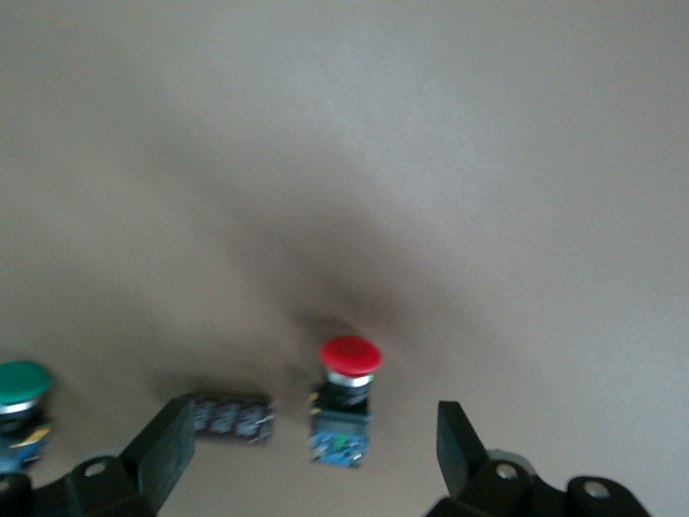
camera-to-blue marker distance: No blue marker in this image
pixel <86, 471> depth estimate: 106 millimeters
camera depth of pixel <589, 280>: 266 millimeters
